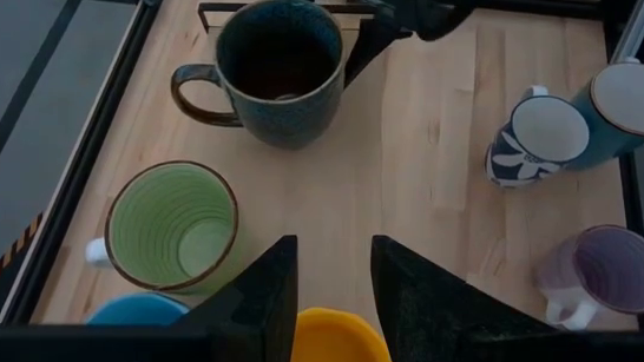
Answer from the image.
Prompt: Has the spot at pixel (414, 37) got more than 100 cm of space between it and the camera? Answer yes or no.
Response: No.

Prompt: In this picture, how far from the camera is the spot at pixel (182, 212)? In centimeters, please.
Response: 28.1

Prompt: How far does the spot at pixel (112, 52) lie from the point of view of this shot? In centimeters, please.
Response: 159.3

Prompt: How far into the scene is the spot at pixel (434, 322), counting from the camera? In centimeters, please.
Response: 6.8

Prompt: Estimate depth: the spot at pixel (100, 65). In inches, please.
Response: 61.8

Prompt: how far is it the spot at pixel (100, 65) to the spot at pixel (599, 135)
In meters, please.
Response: 1.735

